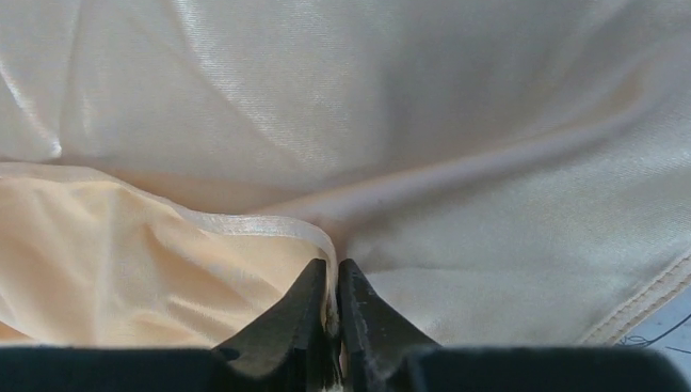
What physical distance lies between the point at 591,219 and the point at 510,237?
0.076ft

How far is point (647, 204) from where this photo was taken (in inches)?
4.99

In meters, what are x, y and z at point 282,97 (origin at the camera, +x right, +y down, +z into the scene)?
(-0.022, -0.033, 0.159)

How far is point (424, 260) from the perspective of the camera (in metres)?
0.161

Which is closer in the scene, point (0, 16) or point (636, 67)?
point (636, 67)

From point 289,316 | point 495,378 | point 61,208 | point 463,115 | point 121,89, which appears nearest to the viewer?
point 495,378

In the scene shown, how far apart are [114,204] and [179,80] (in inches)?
2.73

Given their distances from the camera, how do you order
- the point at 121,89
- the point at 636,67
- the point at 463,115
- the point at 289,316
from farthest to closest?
the point at 121,89
the point at 463,115
the point at 636,67
the point at 289,316

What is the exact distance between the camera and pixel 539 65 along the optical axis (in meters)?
0.124

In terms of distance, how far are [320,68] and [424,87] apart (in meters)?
0.034

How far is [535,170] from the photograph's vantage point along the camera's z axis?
0.135m

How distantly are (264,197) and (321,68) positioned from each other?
0.183 feet

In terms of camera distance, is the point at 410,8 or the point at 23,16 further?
the point at 23,16

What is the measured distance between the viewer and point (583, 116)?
0.125m

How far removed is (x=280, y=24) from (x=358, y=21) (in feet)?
0.087

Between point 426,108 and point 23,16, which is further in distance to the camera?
point 23,16

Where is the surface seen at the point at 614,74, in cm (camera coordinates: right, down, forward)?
(6.8, -3.1, 11.9)

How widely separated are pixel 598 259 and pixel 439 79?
71 mm

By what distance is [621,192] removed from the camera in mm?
128

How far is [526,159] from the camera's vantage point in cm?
13.5

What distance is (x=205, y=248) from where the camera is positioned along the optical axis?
0.192 meters

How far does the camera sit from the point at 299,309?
3.87 inches

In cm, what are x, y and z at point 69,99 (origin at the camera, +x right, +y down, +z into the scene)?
(-12.1, -4.2, 20.0)
